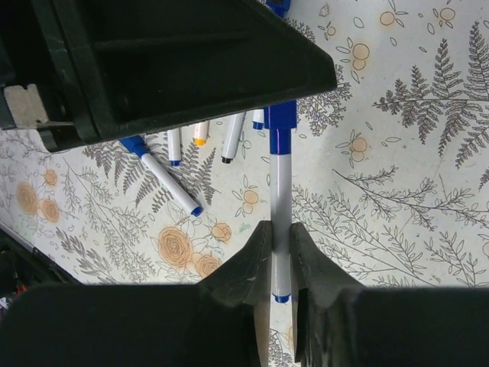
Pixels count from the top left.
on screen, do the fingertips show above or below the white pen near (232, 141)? Below.
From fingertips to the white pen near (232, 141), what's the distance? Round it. About 12 centimetres.
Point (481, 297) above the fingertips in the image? No.
